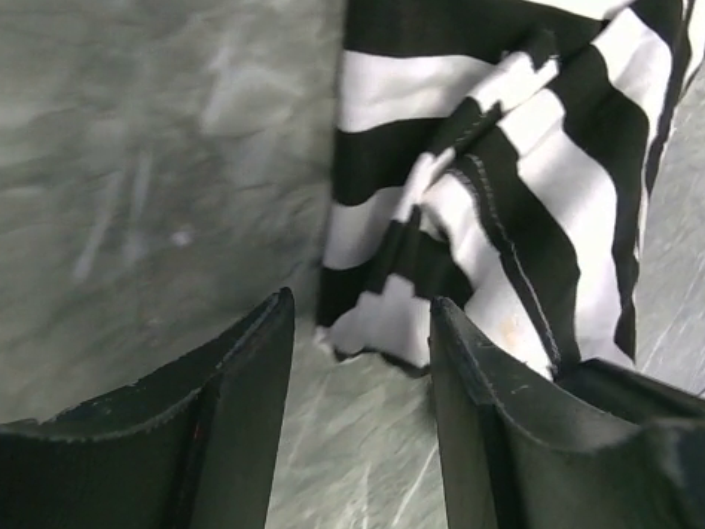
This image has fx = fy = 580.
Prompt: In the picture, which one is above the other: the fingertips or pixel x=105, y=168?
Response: pixel x=105, y=168

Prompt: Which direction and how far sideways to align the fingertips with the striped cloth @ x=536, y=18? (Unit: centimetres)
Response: 4.6 cm right

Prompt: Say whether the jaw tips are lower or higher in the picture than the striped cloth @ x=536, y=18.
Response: lower

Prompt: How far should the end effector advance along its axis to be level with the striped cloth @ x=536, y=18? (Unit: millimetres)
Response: 62 mm

